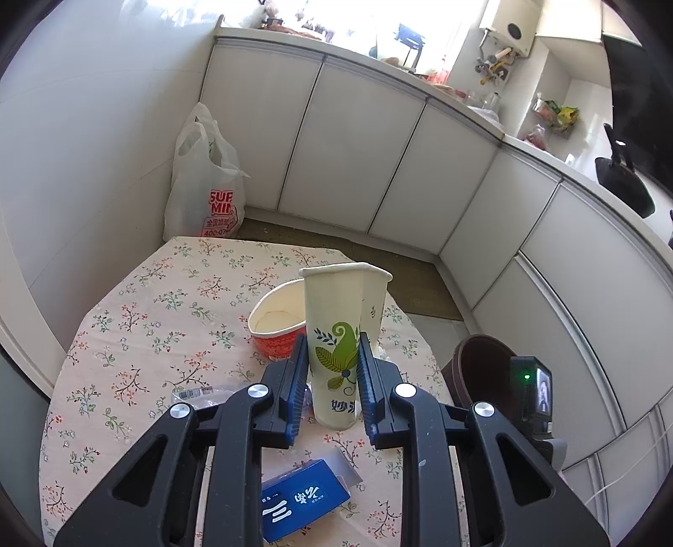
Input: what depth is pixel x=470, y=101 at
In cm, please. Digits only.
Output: 108.8
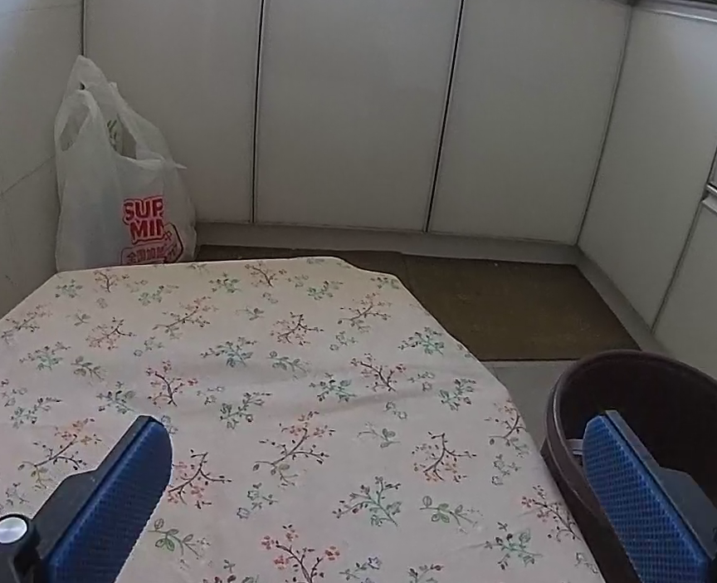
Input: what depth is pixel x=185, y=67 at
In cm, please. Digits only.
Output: 96.3
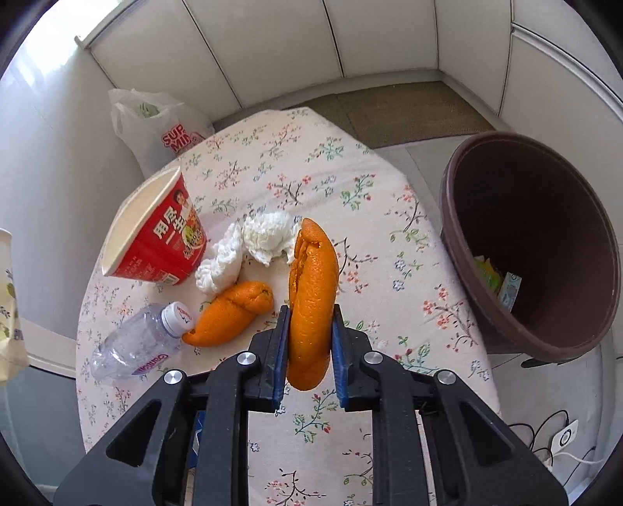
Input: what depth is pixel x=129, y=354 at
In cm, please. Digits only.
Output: 18.0
